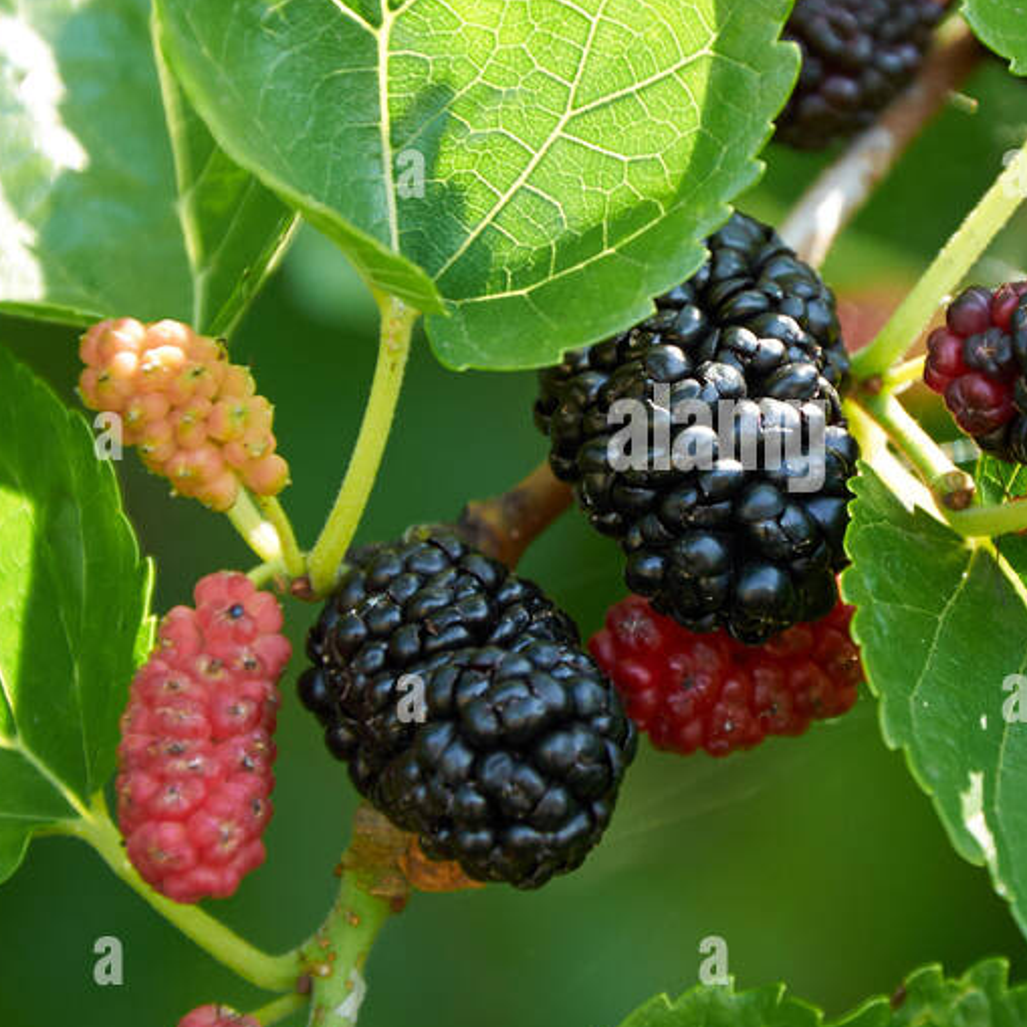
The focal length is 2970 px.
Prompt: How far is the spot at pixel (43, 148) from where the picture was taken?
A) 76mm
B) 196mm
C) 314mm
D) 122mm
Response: B)

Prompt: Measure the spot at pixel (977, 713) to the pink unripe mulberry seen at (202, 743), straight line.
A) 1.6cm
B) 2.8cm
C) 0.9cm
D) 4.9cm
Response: D)

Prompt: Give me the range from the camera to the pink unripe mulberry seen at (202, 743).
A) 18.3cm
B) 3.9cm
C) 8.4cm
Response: A)

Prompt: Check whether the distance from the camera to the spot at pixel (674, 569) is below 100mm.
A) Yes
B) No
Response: B)

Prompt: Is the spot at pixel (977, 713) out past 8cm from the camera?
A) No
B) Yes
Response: B)

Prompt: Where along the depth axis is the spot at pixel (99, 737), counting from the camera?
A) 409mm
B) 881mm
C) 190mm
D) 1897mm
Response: C)

